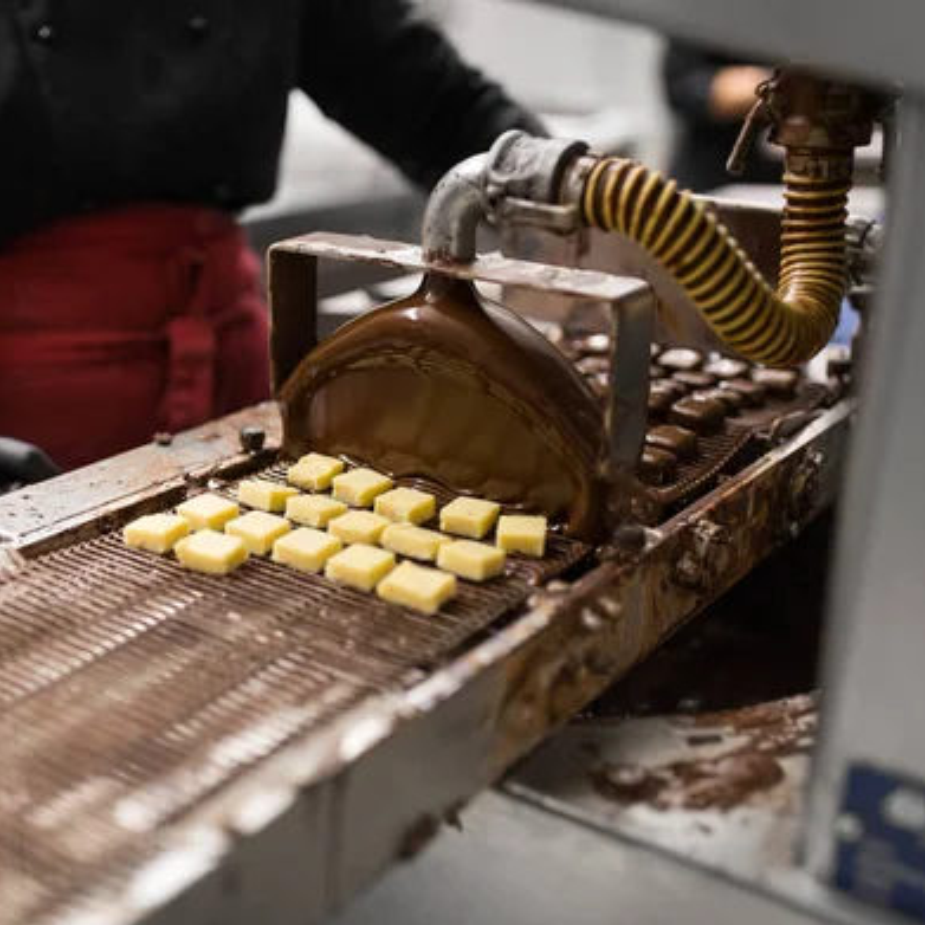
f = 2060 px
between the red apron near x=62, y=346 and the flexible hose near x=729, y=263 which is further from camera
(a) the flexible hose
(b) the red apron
(b) the red apron
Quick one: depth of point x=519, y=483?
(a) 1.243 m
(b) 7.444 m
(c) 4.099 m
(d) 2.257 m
(a) 1.243 m
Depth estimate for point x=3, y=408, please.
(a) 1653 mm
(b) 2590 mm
(a) 1653 mm
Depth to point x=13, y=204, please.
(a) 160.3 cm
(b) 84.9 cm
(a) 160.3 cm
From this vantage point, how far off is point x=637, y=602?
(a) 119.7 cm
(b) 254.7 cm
(a) 119.7 cm
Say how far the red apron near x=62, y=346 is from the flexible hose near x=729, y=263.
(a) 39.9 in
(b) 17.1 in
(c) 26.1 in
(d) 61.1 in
(c) 26.1 in
